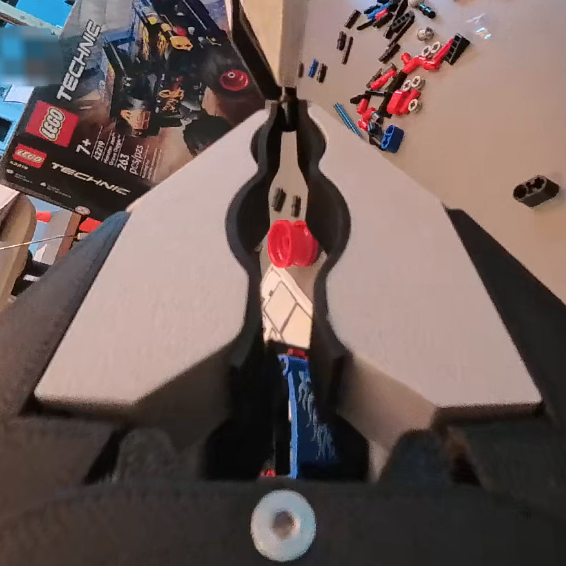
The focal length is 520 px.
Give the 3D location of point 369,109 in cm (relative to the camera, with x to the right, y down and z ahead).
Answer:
(5.7, -11.4, 32.1)

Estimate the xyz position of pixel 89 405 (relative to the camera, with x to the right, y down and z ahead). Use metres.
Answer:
(-0.023, 0.014, 0.069)

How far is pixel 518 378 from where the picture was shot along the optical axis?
0.231ft

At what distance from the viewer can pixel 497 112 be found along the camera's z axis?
0.773ft

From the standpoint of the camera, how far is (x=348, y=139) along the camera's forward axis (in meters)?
0.111

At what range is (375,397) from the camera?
0.072 m

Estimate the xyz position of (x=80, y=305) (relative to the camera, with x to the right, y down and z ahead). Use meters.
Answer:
(-0.030, 0.002, 0.079)

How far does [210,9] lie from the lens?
48.1 centimetres

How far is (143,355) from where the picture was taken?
2.89 inches

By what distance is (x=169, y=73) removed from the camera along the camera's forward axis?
0.427m

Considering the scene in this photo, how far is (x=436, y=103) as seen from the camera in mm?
274

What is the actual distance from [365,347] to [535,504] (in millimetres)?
25

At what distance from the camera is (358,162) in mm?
105
